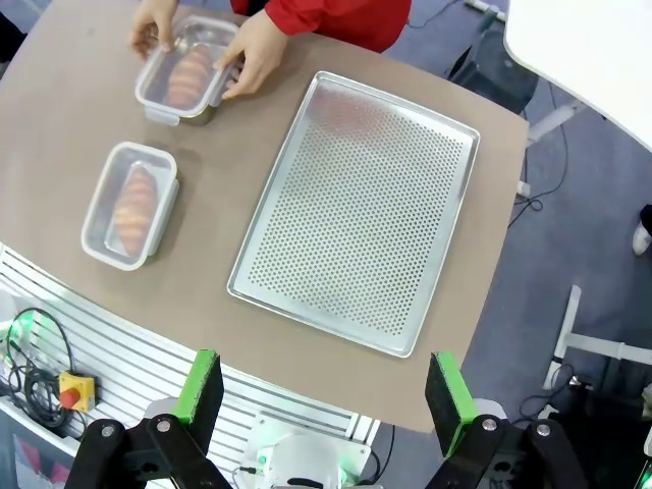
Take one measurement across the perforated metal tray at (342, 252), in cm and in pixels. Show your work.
Real size ≈ 30.8 cm
Edges: (268, 179), (447, 246)
Size in the image = √((447 - 268)² + (246 - 179)²) = 191 px
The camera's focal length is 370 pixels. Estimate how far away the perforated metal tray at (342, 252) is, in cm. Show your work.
Depth = focal length · real size / size in the image = 370 · 30.8 / 191 = 59.7 cm
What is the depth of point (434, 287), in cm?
56.2
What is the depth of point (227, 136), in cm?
58.6
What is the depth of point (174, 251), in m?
0.57
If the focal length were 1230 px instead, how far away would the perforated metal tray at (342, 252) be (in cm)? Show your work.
Depth = focal length · real size / size in the image = 1230 · 30.8 / 191 = 198.3 cm
